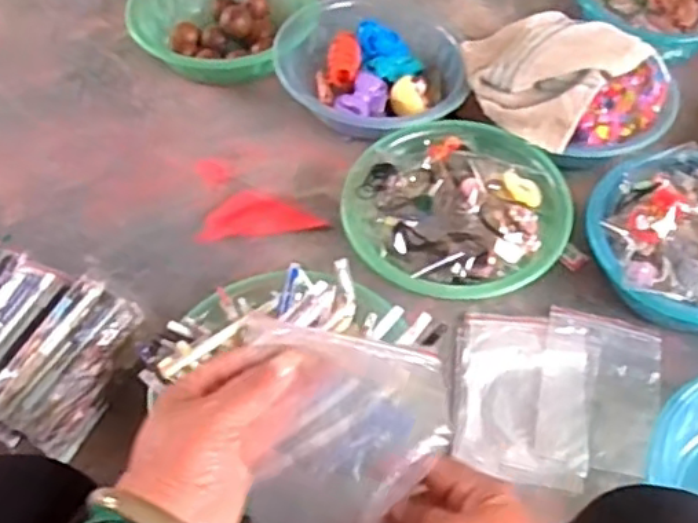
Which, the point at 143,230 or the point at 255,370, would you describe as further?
the point at 143,230

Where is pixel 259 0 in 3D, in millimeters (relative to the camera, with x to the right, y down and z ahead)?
(-113, -340, 1050)

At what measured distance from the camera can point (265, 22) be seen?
3.468 feet

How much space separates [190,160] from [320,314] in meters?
0.356

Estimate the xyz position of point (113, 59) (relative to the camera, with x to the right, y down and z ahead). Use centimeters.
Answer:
(-30.7, -26.6, 108.0)

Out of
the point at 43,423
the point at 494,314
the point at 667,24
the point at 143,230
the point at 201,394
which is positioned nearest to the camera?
the point at 201,394

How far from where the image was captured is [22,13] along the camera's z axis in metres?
1.118

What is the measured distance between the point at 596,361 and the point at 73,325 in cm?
50.9

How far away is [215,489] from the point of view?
400mm

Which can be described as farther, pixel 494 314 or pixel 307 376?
pixel 494 314

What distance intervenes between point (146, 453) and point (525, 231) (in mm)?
503

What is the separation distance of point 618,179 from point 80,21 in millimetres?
760

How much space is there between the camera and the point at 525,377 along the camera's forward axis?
76.5 cm

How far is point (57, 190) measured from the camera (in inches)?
36.79

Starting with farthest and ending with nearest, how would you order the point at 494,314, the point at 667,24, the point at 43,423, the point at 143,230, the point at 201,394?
1. the point at 667,24
2. the point at 143,230
3. the point at 494,314
4. the point at 43,423
5. the point at 201,394

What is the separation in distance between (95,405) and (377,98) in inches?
18.71

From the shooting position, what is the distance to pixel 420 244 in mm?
798

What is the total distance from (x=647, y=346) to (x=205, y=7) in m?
0.732

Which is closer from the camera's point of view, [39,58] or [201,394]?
[201,394]

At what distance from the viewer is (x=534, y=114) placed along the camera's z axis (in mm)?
856

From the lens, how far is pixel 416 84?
955 millimetres

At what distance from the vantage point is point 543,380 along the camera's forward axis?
29.73 inches

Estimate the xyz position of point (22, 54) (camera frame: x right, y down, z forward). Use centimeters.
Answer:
(-42.1, -26.9, 107.7)
